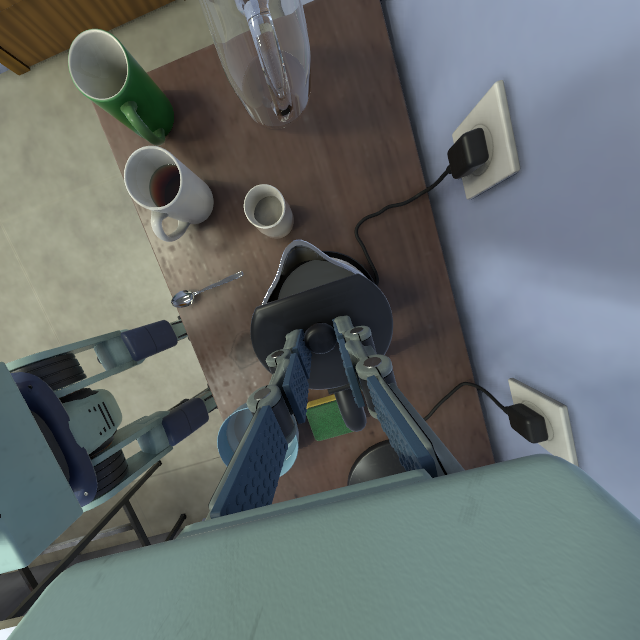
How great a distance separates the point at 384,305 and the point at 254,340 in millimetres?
107

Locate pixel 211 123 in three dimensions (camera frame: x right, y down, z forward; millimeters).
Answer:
(-176, -319, 399)

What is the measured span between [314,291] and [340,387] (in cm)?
10.1

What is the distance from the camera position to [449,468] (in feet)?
0.211

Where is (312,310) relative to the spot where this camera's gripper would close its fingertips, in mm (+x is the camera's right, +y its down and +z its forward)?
(-7, -27, 15)

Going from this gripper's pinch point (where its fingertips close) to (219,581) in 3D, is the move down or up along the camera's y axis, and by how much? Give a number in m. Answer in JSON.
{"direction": "down", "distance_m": 0.018}

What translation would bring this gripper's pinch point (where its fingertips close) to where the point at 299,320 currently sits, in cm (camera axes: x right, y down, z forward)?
(-1.7, -2.0, 1.8)

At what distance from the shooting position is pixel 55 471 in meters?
0.378

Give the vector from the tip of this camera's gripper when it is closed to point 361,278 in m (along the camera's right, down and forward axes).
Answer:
(0.029, -0.051, 0.010)

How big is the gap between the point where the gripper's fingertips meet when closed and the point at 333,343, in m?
0.011

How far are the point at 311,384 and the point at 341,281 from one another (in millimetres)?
99

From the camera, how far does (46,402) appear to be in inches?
17.59

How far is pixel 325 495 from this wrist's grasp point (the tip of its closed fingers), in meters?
0.121

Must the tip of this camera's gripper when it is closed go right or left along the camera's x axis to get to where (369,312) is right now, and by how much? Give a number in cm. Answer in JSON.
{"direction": "right", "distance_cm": 3.7}

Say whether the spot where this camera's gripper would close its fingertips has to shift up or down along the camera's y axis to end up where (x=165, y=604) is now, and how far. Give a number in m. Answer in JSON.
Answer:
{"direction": "down", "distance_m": 0.021}

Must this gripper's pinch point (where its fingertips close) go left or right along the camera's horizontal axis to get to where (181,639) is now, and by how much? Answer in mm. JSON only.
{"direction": "left", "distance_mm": 19}

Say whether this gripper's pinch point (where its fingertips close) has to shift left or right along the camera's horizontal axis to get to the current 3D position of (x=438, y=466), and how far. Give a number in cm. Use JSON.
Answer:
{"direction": "right", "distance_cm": 2.9}

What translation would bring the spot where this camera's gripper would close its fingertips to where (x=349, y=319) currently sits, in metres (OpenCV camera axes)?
(0.019, -0.021, 0.005)

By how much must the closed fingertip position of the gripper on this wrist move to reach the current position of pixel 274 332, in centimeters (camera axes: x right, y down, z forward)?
(-3.7, -1.1, 2.2)

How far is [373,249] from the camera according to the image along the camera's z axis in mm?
420
